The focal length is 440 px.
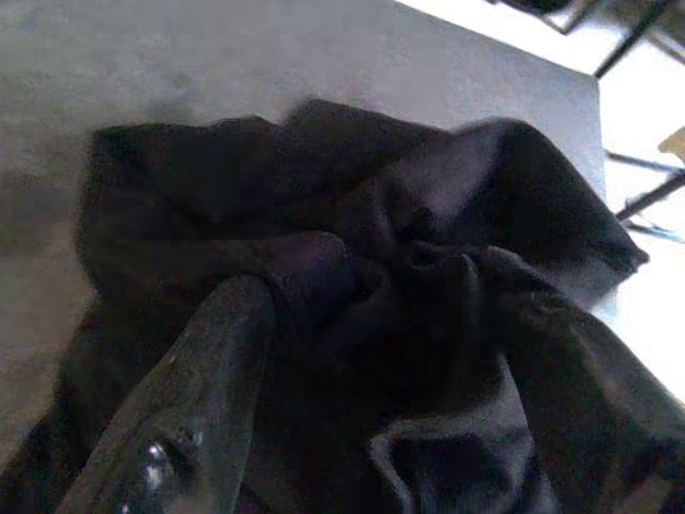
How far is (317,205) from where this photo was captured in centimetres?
14.2

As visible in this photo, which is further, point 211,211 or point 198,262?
point 211,211

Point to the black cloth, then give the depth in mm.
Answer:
(408, 268), 109 mm

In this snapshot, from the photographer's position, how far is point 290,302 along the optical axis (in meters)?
0.10

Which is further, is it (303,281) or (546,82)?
(546,82)

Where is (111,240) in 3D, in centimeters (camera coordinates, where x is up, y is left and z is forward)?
(0.6, 7.6, 13.8)

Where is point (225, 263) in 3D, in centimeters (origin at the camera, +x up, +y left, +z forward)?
(-0.1, 2.9, 10.1)

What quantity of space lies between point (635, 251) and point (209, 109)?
0.634 feet

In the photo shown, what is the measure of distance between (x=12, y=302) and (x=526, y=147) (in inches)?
7.80

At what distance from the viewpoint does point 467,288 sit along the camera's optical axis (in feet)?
0.32

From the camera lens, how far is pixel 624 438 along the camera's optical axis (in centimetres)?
5.9

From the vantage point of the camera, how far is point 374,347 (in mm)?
107

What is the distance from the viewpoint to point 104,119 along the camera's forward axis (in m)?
0.20

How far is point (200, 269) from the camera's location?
0.10 metres

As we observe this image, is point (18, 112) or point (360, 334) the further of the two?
point (18, 112)

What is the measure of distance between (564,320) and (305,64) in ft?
0.70

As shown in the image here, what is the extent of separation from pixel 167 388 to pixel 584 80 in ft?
1.15

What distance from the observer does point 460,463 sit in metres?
0.10
